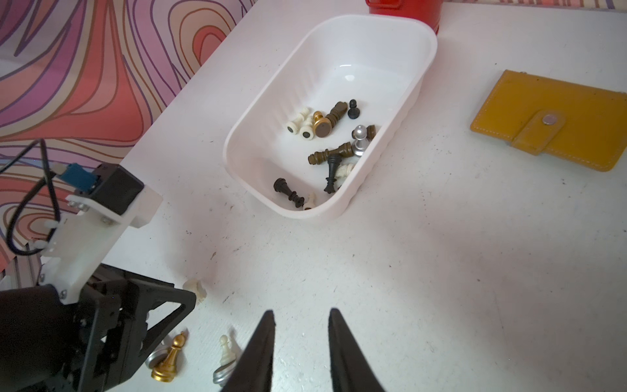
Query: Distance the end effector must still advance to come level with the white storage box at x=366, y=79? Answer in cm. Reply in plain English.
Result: The axial distance from the jaws to the white storage box at x=366, y=79 is 29.5 centimetres.
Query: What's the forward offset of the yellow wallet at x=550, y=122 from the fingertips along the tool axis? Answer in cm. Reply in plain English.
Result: Looking down the gripper's axis, the fingertips are behind the yellow wallet at x=550, y=122 by 14.9 centimetres.
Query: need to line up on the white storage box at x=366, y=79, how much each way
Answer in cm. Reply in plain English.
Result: To aim the arm at the white storage box at x=366, y=79, jog it 8.9 centimetres to the right and 8.7 centimetres up.
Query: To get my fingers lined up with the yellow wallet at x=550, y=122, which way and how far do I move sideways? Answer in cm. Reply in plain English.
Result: The left/right gap between the gripper fingers and the yellow wallet at x=550, y=122 measures 22.7 centimetres to the right.
